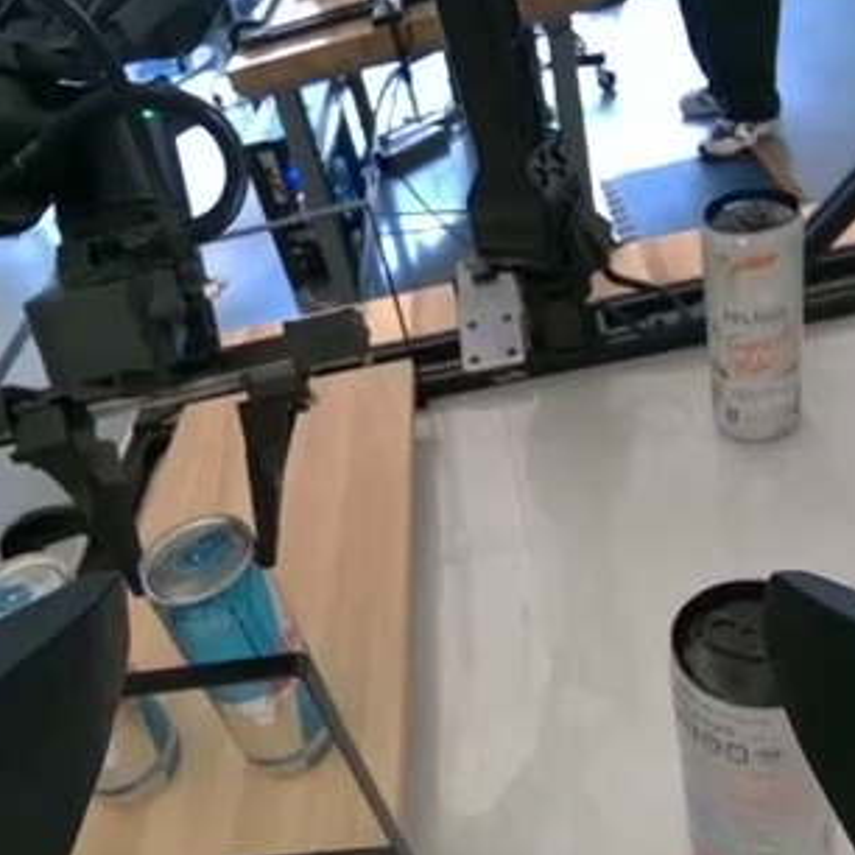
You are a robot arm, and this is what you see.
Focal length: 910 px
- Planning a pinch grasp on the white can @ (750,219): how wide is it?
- Approx. 5.4 cm
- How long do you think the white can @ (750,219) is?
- Approx. 16.2 cm
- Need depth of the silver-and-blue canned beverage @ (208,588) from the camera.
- Approx. 37.1 cm
